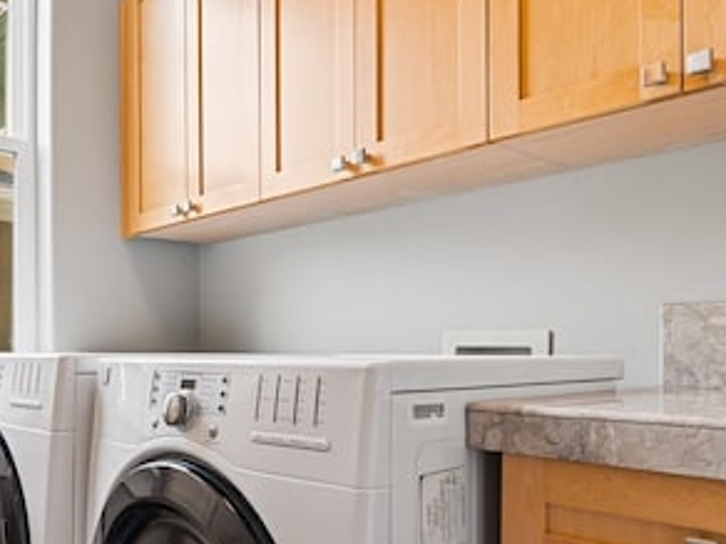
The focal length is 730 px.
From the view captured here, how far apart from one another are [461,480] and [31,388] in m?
0.91

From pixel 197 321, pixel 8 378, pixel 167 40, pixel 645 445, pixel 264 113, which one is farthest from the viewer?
pixel 197 321

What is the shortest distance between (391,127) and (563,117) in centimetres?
37

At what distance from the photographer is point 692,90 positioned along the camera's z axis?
126 cm

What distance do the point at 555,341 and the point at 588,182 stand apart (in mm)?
349

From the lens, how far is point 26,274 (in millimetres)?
2218

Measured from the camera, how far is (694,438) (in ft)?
3.09

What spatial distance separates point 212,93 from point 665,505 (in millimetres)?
1554

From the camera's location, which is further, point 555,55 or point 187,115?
point 187,115

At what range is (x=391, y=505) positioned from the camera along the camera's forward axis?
3.17 ft

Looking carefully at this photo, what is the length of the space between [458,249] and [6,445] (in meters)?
1.19

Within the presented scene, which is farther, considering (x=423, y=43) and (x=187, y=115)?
(x=187, y=115)

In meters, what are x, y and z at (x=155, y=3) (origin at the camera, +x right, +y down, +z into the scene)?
(-0.66, -0.83, 2.31)

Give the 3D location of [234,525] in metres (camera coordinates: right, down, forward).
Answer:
(-0.19, 0.37, 1.03)

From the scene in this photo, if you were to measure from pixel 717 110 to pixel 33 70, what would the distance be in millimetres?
1915

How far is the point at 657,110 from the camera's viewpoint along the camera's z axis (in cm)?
135

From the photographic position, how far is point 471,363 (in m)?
1.16

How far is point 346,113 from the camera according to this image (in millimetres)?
1708

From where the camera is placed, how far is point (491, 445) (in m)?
1.12

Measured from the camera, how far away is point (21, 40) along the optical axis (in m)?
2.31

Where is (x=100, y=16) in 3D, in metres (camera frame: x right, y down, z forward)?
(-0.86, -0.83, 2.39)

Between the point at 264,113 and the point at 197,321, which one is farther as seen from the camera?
the point at 197,321

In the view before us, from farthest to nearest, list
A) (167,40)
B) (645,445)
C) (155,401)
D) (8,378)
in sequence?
(167,40) → (8,378) → (155,401) → (645,445)
